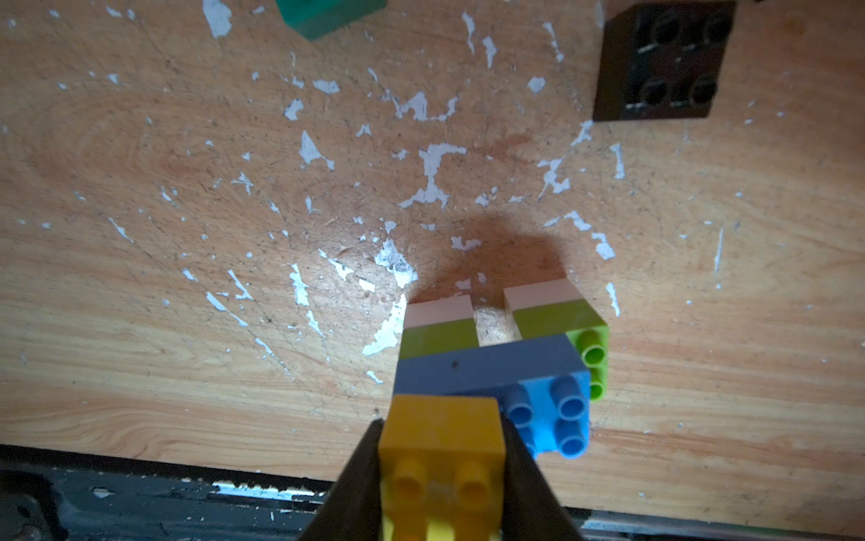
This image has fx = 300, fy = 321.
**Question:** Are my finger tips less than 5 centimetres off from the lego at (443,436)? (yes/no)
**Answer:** yes

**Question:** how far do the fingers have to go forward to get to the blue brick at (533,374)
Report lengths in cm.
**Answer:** 1.0

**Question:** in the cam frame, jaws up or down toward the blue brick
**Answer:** up

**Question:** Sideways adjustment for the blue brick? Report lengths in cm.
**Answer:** 3.1 to the right

